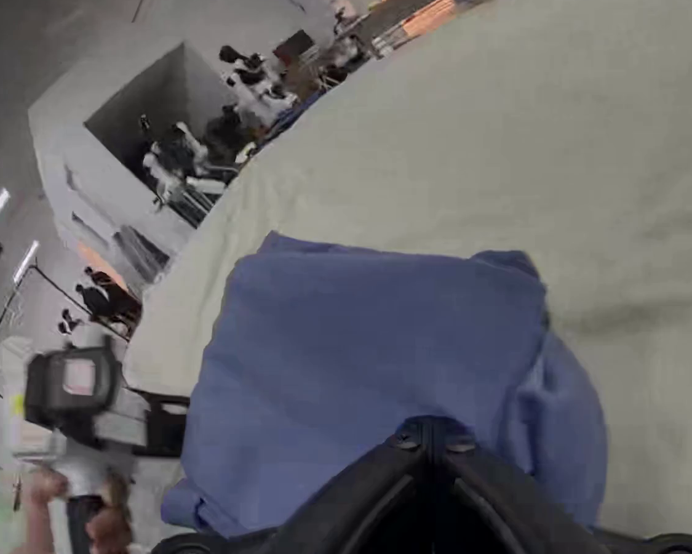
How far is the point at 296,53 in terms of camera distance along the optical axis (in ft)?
15.652

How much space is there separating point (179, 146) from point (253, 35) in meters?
3.144

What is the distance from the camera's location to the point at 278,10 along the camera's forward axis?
4.934 metres

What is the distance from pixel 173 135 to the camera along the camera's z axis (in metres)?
2.916

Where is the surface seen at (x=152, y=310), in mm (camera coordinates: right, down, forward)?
(-539, 91, 886)

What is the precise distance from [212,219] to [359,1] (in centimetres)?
634.6

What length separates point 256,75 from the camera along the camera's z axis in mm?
3462

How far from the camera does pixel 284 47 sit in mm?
4659

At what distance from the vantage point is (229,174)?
10.029 ft

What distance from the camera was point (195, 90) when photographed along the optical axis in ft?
15.720

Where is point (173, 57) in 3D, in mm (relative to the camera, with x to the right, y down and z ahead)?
(-2769, -3102, 4219)

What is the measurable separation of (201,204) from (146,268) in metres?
1.110

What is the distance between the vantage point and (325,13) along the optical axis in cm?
490.3

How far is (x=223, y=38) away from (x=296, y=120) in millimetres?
4895

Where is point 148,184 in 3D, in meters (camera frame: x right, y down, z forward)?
(-2.567, -1.109, 3.993)

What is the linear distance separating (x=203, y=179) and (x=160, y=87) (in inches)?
128.28

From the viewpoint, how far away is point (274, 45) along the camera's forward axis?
4.942 m
